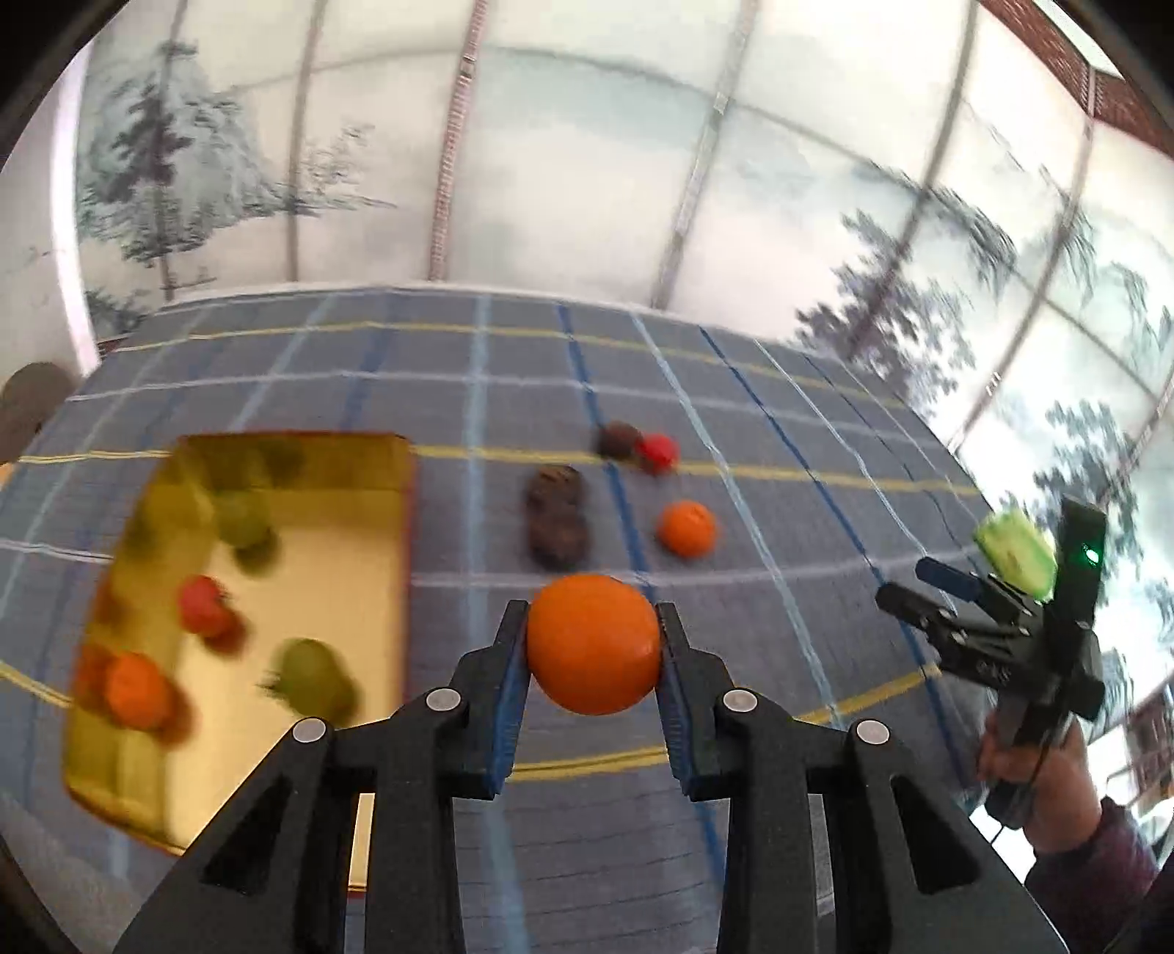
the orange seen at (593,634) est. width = 2.9 centimetres
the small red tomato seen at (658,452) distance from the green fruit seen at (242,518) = 28.8 centimetres
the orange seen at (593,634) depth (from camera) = 9.3 centimetres
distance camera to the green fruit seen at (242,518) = 20.4 centimetres
